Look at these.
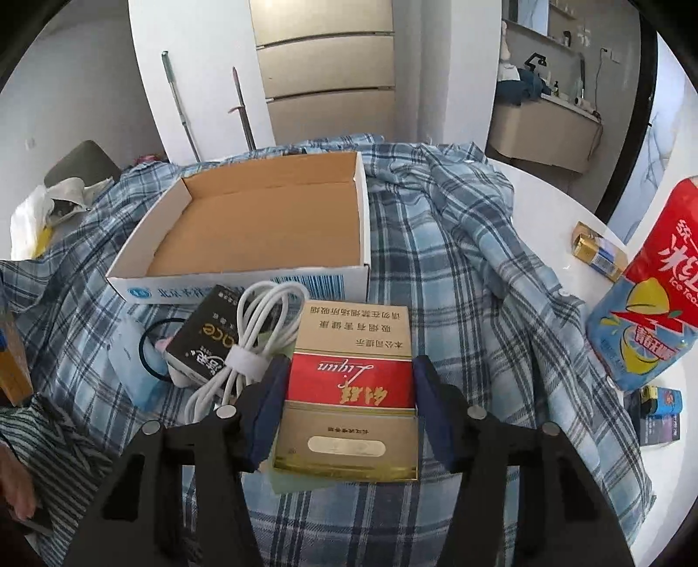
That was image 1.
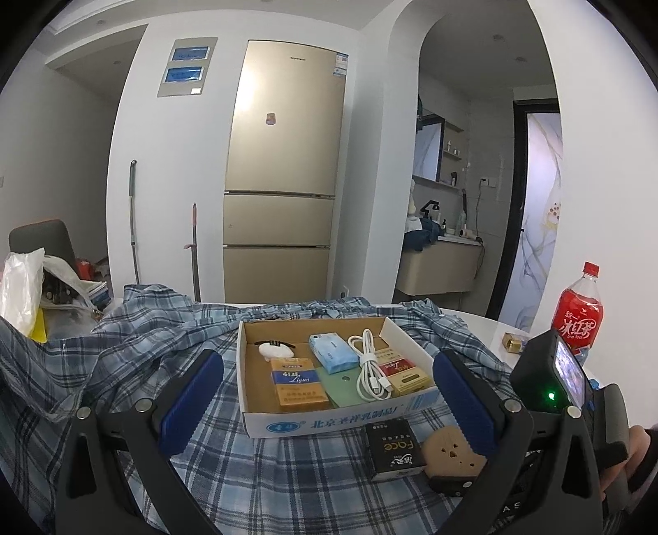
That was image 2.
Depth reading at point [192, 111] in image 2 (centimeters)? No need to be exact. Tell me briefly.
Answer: About 119 cm.
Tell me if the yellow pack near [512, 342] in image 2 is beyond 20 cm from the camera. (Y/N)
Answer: Y
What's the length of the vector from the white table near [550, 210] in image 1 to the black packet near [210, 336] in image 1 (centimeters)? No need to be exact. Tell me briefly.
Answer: Around 41 cm.
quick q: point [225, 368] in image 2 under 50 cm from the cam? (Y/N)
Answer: Y
